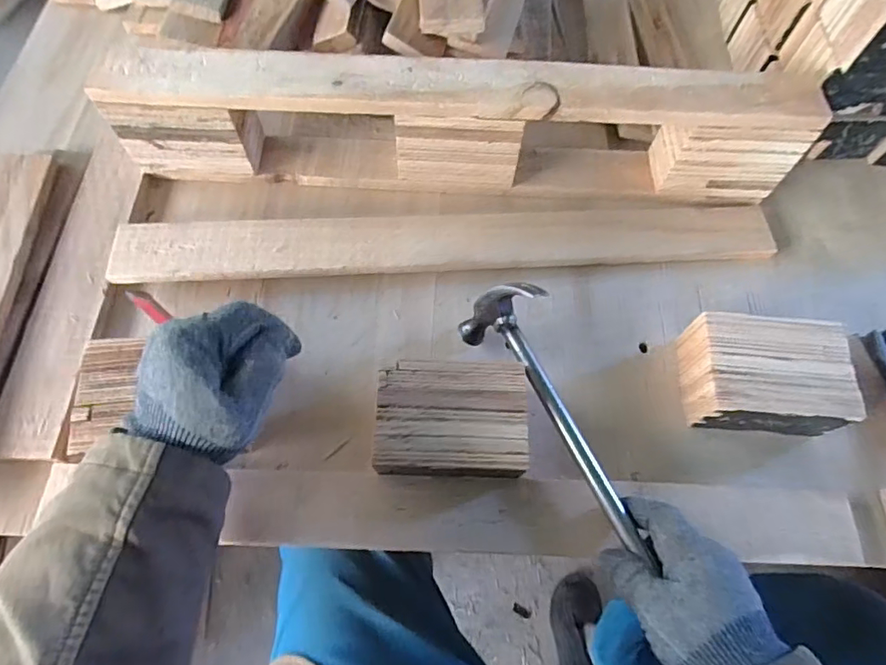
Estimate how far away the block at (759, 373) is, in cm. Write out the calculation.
Edges: (676, 366), (858, 382)
Actual size ≈ 15.8 cm
Apparent size = √((858 - 676)² + (382 - 366)²) = 183 px
Focal length ≈ 530 px
Distance from the camera = focal length · actual size / apparent size = 530 · 15.8 / 183 = 45.8 cm
